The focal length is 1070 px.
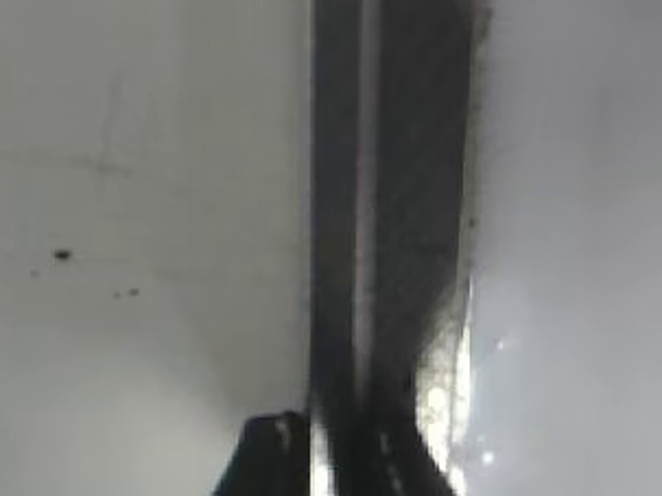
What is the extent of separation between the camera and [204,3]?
9.6 centimetres

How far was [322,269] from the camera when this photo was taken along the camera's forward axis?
10.7 cm

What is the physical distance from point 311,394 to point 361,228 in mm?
20

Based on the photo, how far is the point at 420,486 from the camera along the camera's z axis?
100 mm

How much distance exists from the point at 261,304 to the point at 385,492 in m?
0.024

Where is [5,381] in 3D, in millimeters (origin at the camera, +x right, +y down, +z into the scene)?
(-35, 14, 115)

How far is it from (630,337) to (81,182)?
2.25 inches

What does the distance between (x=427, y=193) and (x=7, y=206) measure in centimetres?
4.1

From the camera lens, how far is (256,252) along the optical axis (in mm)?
108

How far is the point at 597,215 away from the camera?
0.105 meters

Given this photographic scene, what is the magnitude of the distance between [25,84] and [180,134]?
0.051 feet

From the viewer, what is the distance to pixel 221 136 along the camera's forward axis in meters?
0.102

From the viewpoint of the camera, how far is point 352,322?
10.9 centimetres

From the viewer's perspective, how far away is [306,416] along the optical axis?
0.117 meters

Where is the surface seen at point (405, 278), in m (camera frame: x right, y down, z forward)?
(0.007, 0.003, 0.107)

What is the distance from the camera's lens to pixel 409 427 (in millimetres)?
111

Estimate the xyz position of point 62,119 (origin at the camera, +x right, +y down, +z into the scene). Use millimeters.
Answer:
(-26, -12, 102)
